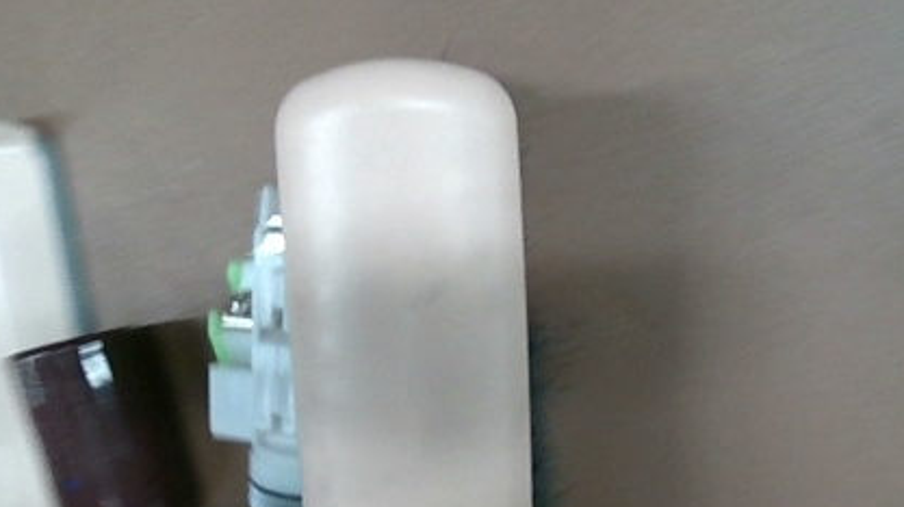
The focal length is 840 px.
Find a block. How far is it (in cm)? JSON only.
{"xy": [109, 447], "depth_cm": 17.8}
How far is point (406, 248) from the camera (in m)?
0.129
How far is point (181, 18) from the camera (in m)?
0.181
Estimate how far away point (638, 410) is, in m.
0.177
